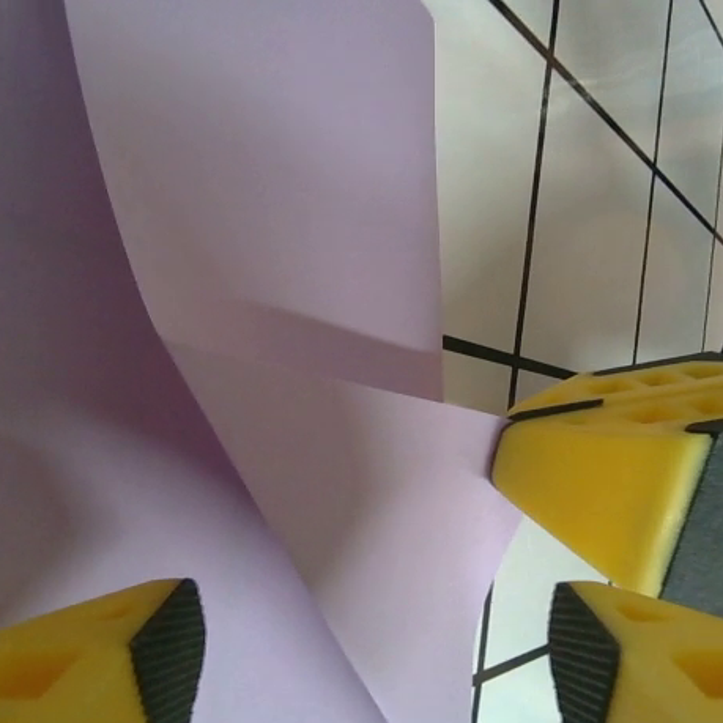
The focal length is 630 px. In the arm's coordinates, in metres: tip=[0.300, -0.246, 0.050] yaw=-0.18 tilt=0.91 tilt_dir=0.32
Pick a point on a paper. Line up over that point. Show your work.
Paper: pixel (260, 237)
Going straight down, the gripper lands at: (216, 548)
Offset right in the image ≈ 0.010 m
Offset up in the image ≈ 0.061 m
Image right, in the arm's axes = (cos(yaw), sin(yaw)) = (cos(-0.18), sin(-0.18)) = (0.984, -0.179)
Image up, in the arm's axes = (-sin(yaw), cos(yaw)) = (0.179, 0.984)
Move = offset right × image right + offset up × image up = 0.010 × (0.984, -0.179) + 0.061 × (0.179, 0.984) = (0.021, 0.058) m
New position = tip + move = (0.300, -0.246) + (0.021, 0.058) = (0.321, -0.188) m
Length of the move = √(0.021² + 0.058²) = 0.062 m
Lined up before moving (within 0.02 m)? 0.062 ≥ 0.02, so no
